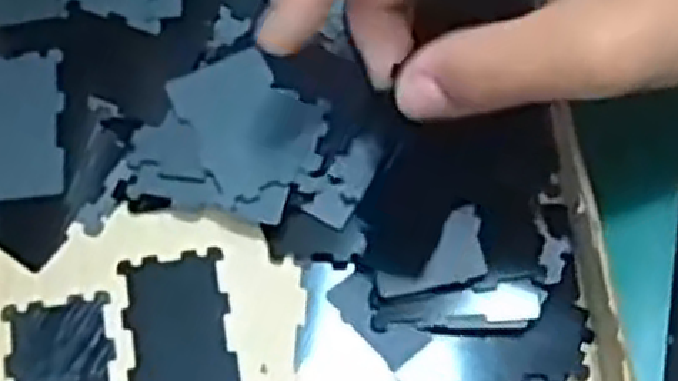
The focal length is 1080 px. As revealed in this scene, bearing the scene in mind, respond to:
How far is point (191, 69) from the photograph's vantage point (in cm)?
37.1

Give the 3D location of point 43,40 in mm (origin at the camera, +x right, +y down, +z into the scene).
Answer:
(-101, -51, 375)

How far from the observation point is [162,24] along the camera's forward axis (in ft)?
1.24

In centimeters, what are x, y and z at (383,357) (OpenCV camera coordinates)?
(1.4, 5.3, 33.9)

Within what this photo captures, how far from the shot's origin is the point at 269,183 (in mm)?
347

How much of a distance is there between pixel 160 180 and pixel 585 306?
0.474ft

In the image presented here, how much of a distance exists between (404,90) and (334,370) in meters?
0.09

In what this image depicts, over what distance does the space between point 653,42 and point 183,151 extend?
0.507ft

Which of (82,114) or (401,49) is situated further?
(82,114)

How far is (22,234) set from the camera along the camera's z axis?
35.3 centimetres

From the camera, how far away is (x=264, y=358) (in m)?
0.34

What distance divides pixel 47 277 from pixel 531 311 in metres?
0.15

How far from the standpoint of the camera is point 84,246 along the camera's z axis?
13.87 inches

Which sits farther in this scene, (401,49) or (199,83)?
(199,83)

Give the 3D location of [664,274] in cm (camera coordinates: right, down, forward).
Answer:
(10.8, 2.8, 35.8)

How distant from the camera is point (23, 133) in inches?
14.34

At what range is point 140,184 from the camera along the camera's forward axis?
1.166ft

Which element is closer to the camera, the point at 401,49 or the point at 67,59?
the point at 401,49

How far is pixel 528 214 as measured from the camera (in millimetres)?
356

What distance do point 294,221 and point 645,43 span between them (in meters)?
0.13

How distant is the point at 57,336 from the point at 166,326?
34mm
